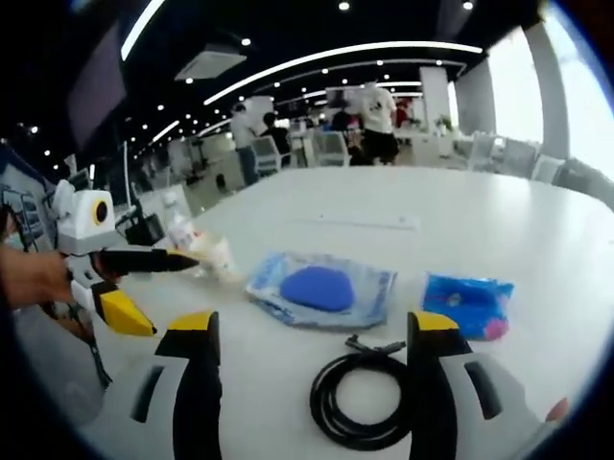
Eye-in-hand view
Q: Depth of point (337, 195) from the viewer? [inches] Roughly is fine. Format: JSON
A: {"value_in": 26}
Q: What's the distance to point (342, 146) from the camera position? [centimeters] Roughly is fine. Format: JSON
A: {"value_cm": 236}
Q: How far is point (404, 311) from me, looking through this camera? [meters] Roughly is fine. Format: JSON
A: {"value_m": 0.23}
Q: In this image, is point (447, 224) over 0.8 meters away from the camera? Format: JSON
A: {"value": false}
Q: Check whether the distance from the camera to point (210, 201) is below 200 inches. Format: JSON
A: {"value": true}
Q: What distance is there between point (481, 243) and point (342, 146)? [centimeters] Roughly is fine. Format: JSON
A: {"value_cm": 230}
